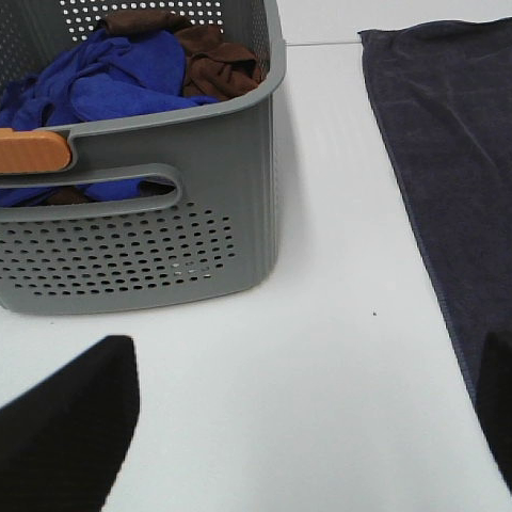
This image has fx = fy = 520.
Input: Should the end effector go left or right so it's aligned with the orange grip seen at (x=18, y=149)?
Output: left
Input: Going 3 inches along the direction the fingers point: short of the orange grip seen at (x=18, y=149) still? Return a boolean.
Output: true
